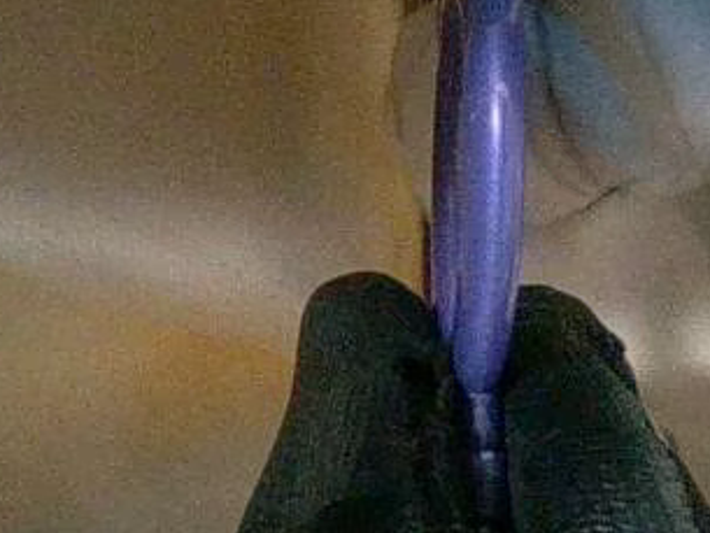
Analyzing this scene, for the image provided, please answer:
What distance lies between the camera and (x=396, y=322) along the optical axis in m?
0.077

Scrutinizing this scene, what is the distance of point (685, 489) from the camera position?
6.7 centimetres

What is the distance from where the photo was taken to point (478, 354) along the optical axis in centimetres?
7.7

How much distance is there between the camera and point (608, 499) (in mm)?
63

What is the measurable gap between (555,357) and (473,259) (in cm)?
1.1

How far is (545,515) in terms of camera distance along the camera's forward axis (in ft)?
0.209

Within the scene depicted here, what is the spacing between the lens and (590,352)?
7.8cm

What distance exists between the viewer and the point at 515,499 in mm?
68

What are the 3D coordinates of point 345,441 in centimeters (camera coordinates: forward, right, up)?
(6.7, -0.1, -1.2)

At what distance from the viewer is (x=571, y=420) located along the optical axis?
7.0cm

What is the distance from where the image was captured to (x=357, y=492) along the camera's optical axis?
0.063 meters

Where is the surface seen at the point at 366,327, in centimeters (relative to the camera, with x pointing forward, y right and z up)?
(7.6, 0.1, -0.5)

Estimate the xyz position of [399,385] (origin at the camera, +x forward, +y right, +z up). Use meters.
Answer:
(0.072, 0.003, -0.009)
